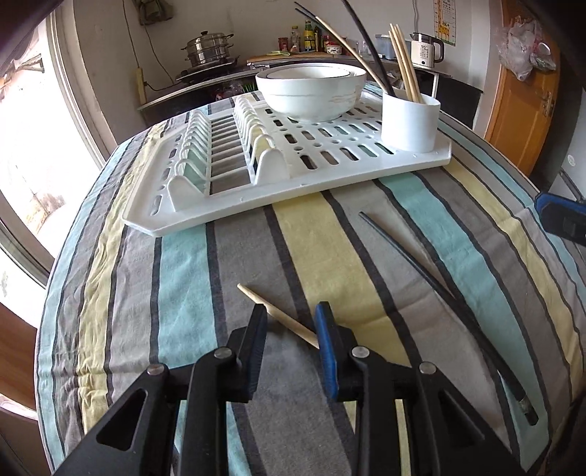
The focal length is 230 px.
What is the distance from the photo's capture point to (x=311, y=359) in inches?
4.45

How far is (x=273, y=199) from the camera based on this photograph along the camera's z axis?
0.567 feet

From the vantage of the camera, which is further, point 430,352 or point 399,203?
point 399,203

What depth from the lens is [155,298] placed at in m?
0.14

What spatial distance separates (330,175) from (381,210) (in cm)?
5.4

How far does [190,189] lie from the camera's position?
172mm

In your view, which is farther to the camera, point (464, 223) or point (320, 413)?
point (464, 223)

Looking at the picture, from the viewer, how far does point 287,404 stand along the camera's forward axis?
3.89 inches

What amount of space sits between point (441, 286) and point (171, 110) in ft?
4.88

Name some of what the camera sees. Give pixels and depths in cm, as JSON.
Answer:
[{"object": "black chopstick", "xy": [421, 271], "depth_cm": 13.4}, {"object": "white bowl", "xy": [311, 92], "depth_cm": 21.1}, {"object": "wooden chopstick", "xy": [278, 317], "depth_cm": 12.8}, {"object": "white dish rack", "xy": [219, 213], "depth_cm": 16.9}, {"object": "white cup", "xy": [410, 125], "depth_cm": 18.2}]

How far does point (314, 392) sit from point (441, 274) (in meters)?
0.11

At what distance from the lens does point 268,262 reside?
0.15 meters

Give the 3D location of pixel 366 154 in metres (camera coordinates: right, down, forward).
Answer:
(0.081, -0.102, 0.210)

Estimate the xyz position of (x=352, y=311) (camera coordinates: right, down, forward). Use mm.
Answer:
(37, 35, 127)

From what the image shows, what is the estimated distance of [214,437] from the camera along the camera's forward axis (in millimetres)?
41

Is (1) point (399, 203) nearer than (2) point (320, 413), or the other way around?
(2) point (320, 413)

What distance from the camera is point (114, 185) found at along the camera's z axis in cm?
26.8

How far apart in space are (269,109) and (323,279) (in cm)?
33.2
